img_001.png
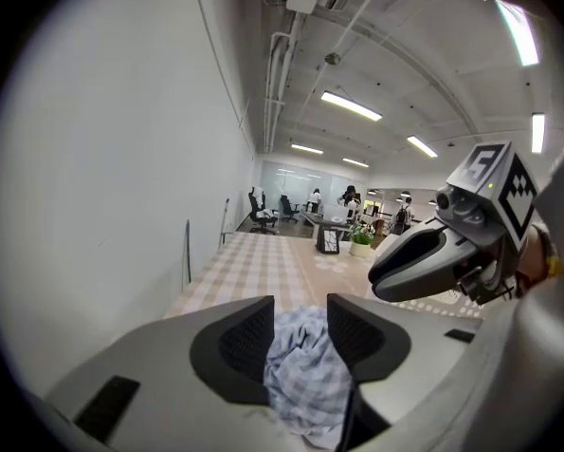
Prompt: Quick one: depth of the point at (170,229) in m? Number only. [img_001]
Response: 0.90

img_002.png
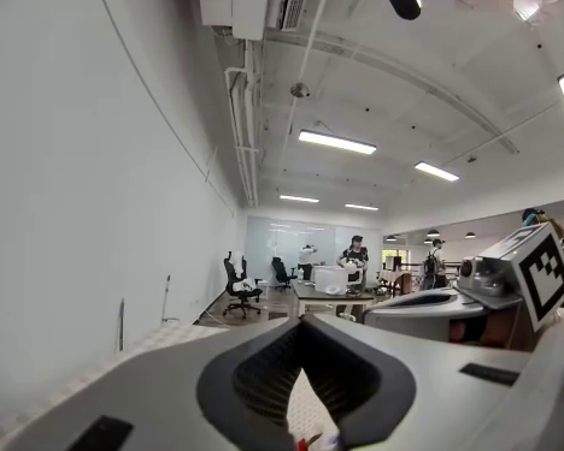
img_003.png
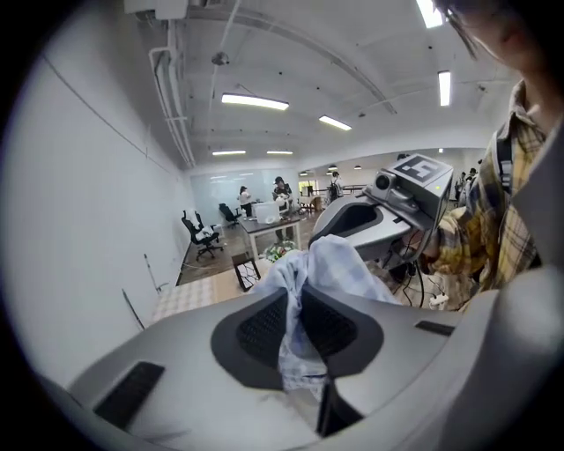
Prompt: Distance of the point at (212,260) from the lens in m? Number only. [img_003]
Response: 2.59

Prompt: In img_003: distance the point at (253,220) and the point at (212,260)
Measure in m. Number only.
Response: 1.33

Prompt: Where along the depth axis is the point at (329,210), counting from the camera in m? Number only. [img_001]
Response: 2.28

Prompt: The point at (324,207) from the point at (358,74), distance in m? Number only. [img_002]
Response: 3.99

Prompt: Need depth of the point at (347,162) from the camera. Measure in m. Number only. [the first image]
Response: 5.27

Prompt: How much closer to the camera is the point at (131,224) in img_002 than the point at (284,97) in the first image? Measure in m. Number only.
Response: 2.04

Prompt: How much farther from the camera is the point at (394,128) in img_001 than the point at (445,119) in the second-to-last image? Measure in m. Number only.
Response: 0.64

